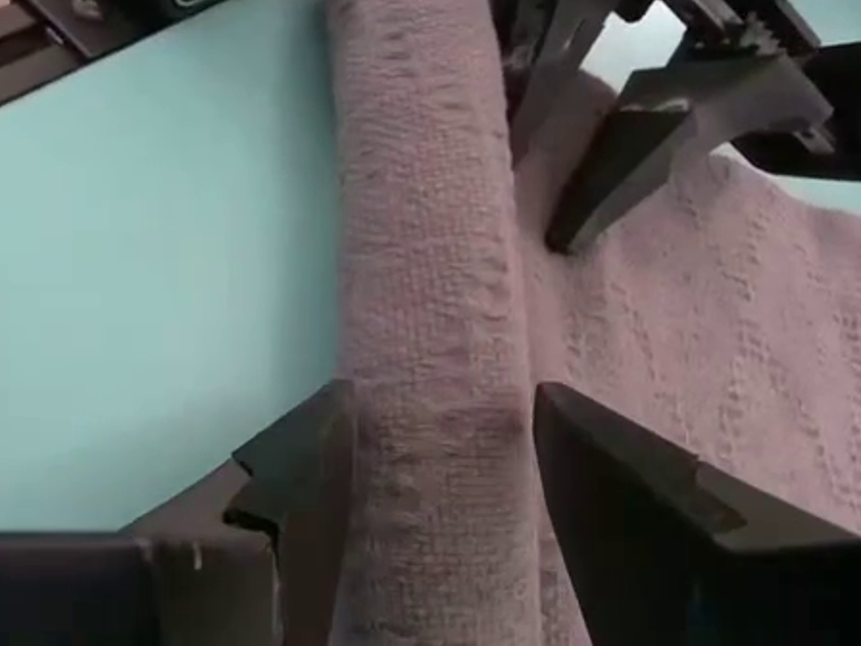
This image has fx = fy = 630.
How far forward, along the gripper's axis, is the short roll at (419, 243) from the tips of the jaws in centimetres?
2.8 cm
How far is the short roll at (419, 243) laterally from where the fingertips are in centimetres?
left: 0.3 cm
From the end effector's own viewpoint, up or down to point at the short roll at (419, 243)?
up
